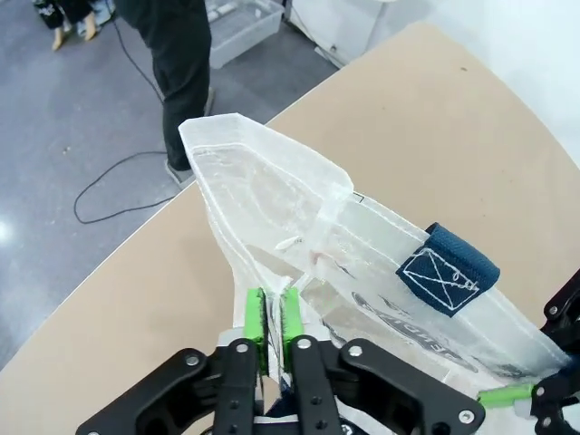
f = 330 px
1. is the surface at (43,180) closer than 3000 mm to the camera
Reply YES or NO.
YES
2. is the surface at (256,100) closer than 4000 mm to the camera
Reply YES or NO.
YES
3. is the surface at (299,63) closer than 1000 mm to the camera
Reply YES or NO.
NO
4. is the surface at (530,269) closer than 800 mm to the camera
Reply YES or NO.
YES
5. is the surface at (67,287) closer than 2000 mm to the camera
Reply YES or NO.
YES
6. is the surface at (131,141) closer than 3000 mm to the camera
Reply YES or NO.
YES
